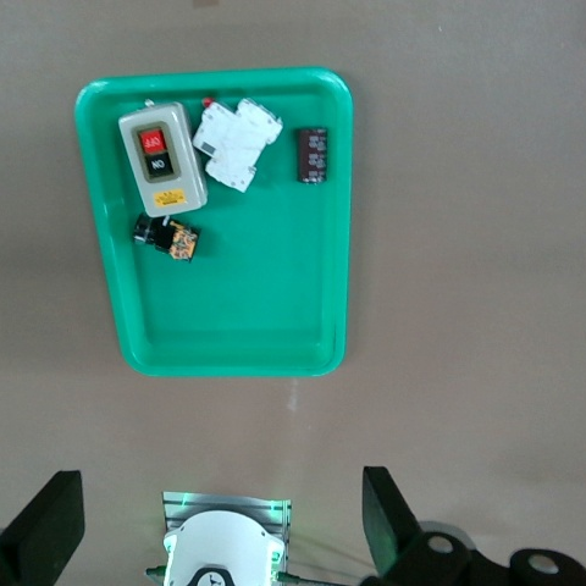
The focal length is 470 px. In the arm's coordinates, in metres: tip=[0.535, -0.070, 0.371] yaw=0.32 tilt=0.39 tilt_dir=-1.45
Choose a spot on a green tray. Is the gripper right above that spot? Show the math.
Green tray: pixel (255, 308)
Where the gripper would land: (273, 195)
Offset right in the image ~ -0.021 m
Offset up in the image ~ -0.133 m
Image right, in the arm's axes = (cos(yaw), sin(yaw)) = (cos(0.32), sin(0.32)) = (0.949, 0.315)
Image up, in the arm's axes = (-sin(yaw), cos(yaw)) = (-0.315, 0.949)
Move = offset right * image right + offset up * image up = -0.021 * (0.949, 0.315) + (-0.133) * (-0.315, 0.949) = (0.022, -0.133) m
Target = tip + move = (0.535, -0.070) + (0.022, -0.133) = (0.557, -0.203) m
Length of the move = sqrt(0.022**2 + (-0.133)**2) = 0.135 m
Lined up (within 0.02 m)? 0.135 >= 0.02, so no
